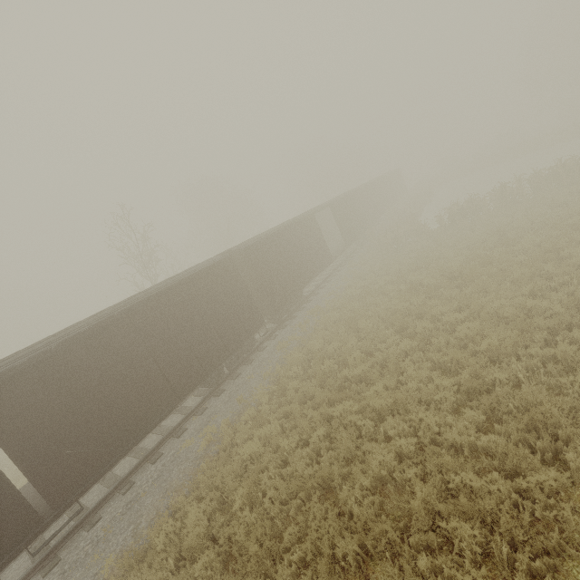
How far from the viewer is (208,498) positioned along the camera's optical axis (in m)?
7.29

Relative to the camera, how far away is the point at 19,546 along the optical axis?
6.41 metres

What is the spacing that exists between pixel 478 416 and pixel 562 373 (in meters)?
2.35

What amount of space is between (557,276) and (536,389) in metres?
5.65

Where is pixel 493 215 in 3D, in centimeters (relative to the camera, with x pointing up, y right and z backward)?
(458, 1246, -1777)

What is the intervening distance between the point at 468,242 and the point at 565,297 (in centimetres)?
840

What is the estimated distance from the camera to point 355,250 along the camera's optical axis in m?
26.0

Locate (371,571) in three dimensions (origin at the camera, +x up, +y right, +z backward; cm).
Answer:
(-472, 136, -486)

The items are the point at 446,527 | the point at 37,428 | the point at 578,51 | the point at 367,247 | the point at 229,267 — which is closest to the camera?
the point at 446,527

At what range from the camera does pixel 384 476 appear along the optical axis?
6.02 m

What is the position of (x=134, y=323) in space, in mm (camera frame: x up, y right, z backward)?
(-1096, -5012, -9352)

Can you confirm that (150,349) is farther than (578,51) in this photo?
No

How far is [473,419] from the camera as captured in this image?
6.25m

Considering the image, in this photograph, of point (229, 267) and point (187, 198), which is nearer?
point (229, 267)

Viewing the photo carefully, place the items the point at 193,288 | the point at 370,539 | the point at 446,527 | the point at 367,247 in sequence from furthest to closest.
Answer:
the point at 367,247 → the point at 193,288 → the point at 370,539 → the point at 446,527

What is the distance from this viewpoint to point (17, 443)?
6.77 meters

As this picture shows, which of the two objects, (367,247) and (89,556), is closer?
(89,556)

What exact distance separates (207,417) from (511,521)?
911 cm

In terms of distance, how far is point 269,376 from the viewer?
11.9 meters

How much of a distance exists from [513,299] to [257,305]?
10.6m

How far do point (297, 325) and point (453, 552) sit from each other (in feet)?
36.8

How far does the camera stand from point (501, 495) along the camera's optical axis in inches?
189

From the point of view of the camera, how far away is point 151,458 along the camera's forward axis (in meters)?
9.59
